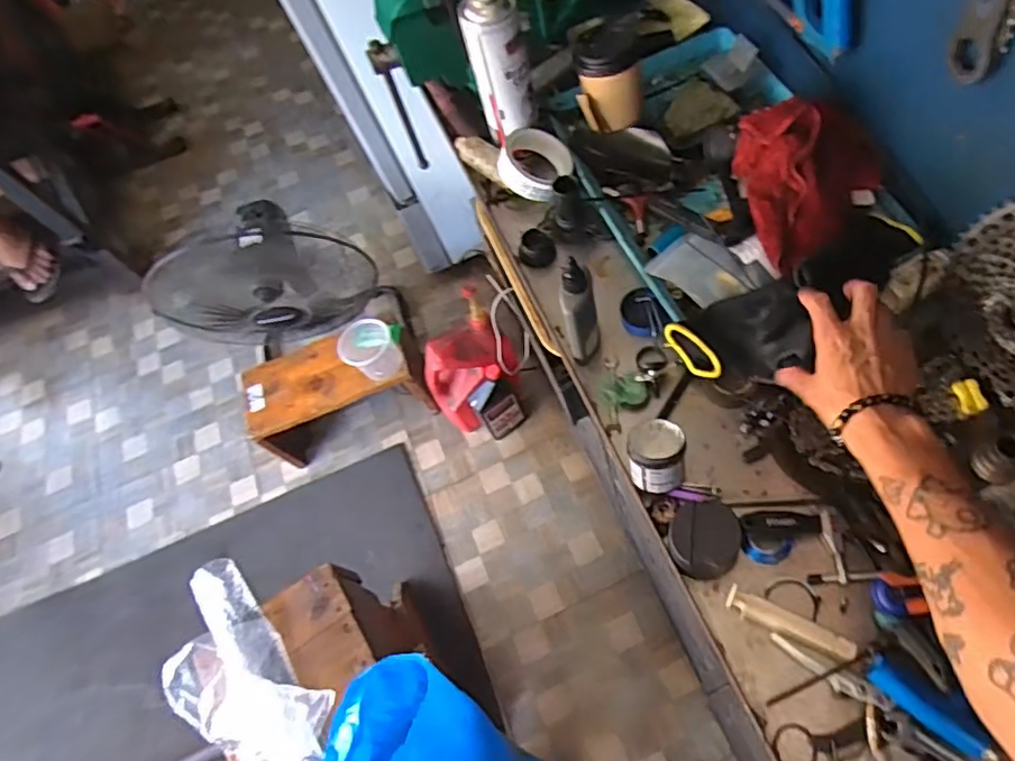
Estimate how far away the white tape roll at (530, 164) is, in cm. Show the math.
Edge pixels: (496, 164), (573, 164)
True span ≈ 9.7 cm
Span in pixels = 573 - 496 = 77 px
Focal length ≈ 630 px
Depth = focal length × true span / span in pixels = 630 × 9.7 / 77 = 79.4 cm
